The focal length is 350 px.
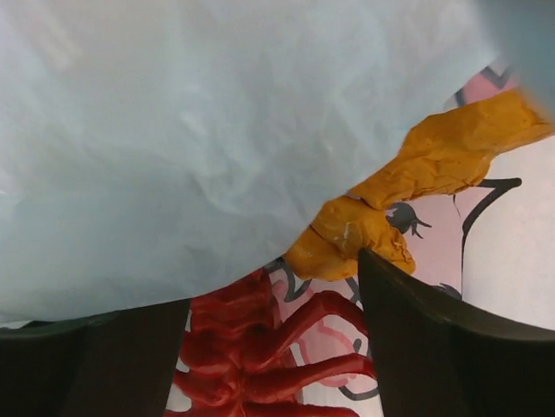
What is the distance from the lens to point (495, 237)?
0.199 meters

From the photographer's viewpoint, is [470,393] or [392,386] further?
[392,386]

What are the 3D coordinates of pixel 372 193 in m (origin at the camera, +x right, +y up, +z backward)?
(0.036, 0.006, -0.133)

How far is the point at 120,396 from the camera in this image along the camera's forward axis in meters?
0.082

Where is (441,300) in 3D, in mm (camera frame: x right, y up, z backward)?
(42, -23, -90)

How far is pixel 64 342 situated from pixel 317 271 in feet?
0.308

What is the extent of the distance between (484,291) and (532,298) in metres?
0.040

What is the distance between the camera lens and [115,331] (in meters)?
0.079

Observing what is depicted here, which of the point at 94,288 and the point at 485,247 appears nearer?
the point at 94,288

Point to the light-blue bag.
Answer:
[187, 124]

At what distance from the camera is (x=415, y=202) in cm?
17.8

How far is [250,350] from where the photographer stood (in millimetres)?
135

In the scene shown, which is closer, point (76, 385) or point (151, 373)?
point (76, 385)

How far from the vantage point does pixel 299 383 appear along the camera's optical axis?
0.448 ft

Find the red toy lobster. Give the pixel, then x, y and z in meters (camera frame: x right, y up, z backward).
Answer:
(250, 359), at (-0.010, -0.058, -0.134)

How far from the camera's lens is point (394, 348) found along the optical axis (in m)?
0.101

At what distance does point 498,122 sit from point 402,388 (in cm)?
9.4

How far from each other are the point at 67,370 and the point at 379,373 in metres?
0.094

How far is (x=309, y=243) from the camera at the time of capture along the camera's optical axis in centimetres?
13.8
